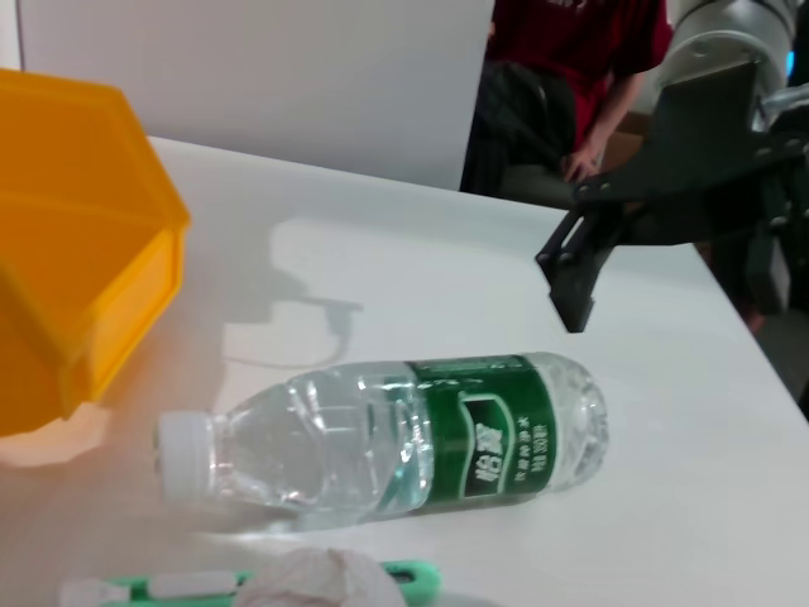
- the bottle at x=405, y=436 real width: 0.061 m.
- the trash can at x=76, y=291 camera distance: 0.385 m.
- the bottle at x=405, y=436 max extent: 0.173 m.
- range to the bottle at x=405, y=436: 0.281 m.
